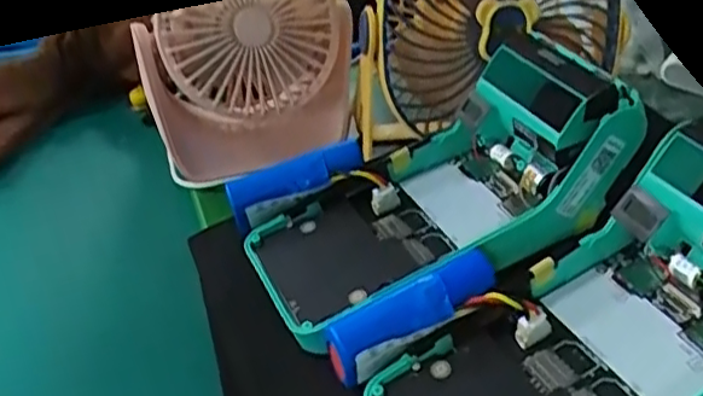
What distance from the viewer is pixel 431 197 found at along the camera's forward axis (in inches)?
13.66

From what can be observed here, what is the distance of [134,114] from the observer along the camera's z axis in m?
0.55

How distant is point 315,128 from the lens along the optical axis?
1.629 feet

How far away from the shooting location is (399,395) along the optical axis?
0.26m

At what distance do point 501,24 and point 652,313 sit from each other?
8.42 inches

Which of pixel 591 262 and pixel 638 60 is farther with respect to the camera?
pixel 638 60

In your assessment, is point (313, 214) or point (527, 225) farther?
point (313, 214)

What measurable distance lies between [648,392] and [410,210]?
0.428 ft

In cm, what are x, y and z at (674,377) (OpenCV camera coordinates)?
(11.3, 6.3, 25.2)

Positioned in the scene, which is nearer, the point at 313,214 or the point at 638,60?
the point at 313,214

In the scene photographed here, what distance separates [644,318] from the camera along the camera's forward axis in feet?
0.89

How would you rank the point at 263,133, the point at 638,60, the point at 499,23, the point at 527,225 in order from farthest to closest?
the point at 638,60 > the point at 263,133 > the point at 499,23 > the point at 527,225

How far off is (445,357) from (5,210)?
352mm

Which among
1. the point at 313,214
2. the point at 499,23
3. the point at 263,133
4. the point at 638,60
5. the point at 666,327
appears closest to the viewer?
the point at 666,327

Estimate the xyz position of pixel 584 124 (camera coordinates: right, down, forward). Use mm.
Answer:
(95, -30, 294)

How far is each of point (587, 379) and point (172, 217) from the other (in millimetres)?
356

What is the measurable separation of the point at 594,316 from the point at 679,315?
3.0 centimetres

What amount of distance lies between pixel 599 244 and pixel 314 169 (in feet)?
0.43

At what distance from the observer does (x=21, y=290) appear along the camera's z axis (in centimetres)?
61.4

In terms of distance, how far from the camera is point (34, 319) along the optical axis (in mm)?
641

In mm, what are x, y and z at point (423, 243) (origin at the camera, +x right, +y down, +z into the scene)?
(32, 20, 319)

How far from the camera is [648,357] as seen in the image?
0.26 m

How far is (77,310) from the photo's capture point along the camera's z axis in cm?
63.1
